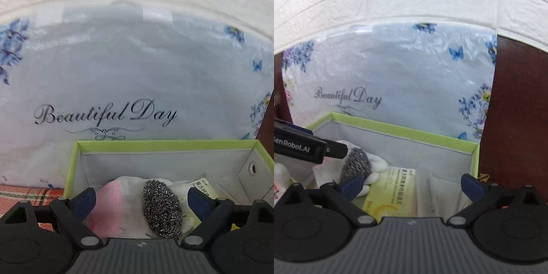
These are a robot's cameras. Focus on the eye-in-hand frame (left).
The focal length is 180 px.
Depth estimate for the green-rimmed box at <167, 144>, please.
Depth: 22.4 centimetres.
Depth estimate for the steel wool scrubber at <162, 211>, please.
Depth: 19.5 centimetres.
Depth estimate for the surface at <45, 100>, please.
Depth: 17.7 centimetres.
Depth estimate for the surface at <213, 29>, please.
Depth: 15.1 centimetres.
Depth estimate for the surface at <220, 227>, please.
Depth: 6.5 centimetres.
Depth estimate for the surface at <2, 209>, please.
Depth: 20.6 centimetres.
